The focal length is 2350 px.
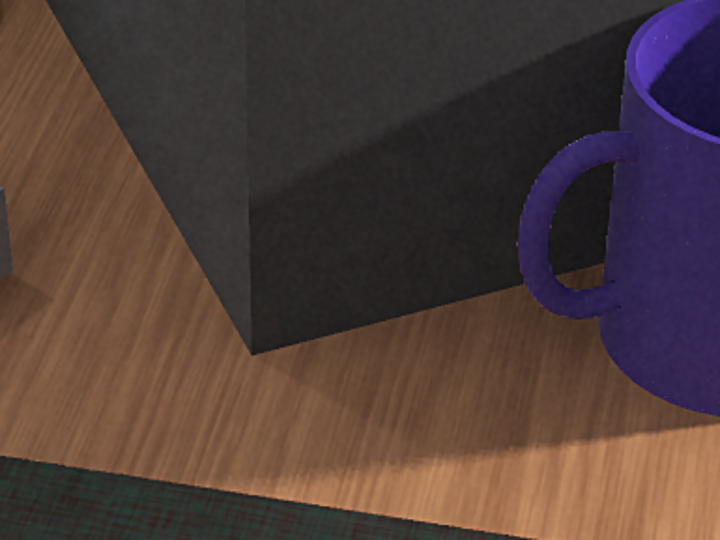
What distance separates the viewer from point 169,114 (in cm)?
82.9

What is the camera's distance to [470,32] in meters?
0.755

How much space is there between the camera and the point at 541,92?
0.783m

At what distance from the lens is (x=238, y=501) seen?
1.767 meters

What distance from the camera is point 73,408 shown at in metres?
0.781

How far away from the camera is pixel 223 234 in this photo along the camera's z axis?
799mm
